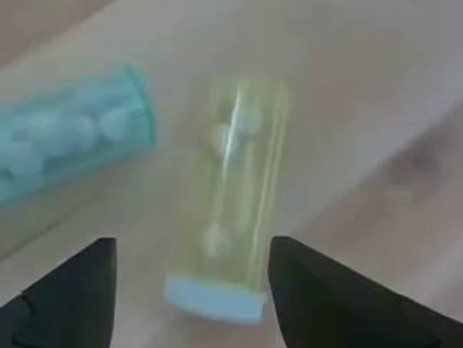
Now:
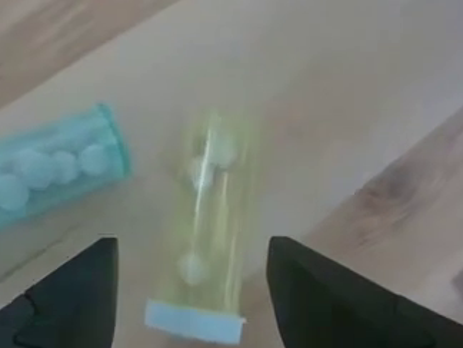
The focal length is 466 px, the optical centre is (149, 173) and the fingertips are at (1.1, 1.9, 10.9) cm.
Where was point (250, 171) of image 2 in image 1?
[278, 139]
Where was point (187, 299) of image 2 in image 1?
[208, 273]
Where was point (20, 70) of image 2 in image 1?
[30, 23]
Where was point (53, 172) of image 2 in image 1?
[72, 138]
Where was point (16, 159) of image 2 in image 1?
[31, 124]
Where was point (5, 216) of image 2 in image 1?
[19, 186]
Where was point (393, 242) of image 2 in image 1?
[416, 214]
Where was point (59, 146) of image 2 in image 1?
[78, 111]
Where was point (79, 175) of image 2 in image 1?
[100, 142]
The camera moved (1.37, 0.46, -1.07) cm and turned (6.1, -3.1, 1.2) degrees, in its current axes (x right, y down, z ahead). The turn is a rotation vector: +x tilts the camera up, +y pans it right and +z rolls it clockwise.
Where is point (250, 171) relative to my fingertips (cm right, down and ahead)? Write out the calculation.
In image 1: (278, 139)
Lens distortion: small
Corrected for the turn = (278, 139) rotated by (-6.1, 3.1, -1.2) degrees = (305, 186)
Disparity in x = 305 - 250 = 55 px
Pixels from centre = 305 - 149 = 156 px
Depth = (focal length · move right - pixels from centre · move ahead) / disparity = (466 · 1.37 - 156 · (-1.07)) / 55 = (638.42 - (-166.92)) / 55 = 805.34 / 55 = 14.6 cm
Right of the camera = (x - centre x) · depth / focal length = (250 - 149) · 14.6 / 466 = 3.2 cm
Down from the camera = (y - centre y) · depth / focal length = (171 - 173) · 14.6 / 466 = -0.1 cm
From the fingertips = (right, down, depth) - fingertips = (3.2, -0.1, 14.6) - (1.1, 1.9, 10.9) = (2.1, -2.0, 3.7) cm
Between the fingers? no
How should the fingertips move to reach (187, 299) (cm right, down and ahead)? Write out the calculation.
In image 1: (208, 273)
Lens distortion: small
Corrected for the turn = (208, 273) rotated by (-6.1, 3.1, -1.2) degrees = (239, 326)
Disparity in x = 239 - 187 = 52 px
Pixels from centre = 239 - 149 = 90 px
Depth = (focal length · move right - pixels from centre · move ahead) / disparity = (466 · 1.37 - 90 · (-1.07)) / 52 = (638.42 - (-96.3)) / 52 = 734.72 / 52 = 14.1 cm
Right of the camera = (x - centre x) · depth / focal length = (187 - 149) · 14.1 / 466 = 1.1 cm
Down from the camera = (y - centre y) · depth / focal length = (299 - 173) · 14.1 / 466 = 3.8 cm
From the fingertips = (right, down, depth) - fingertips = (1.1, 3.8, 14.1) - (1.1, 1.9, 10.9) = (0.0, 1.9, 3.2) cm
Between the fingers? no
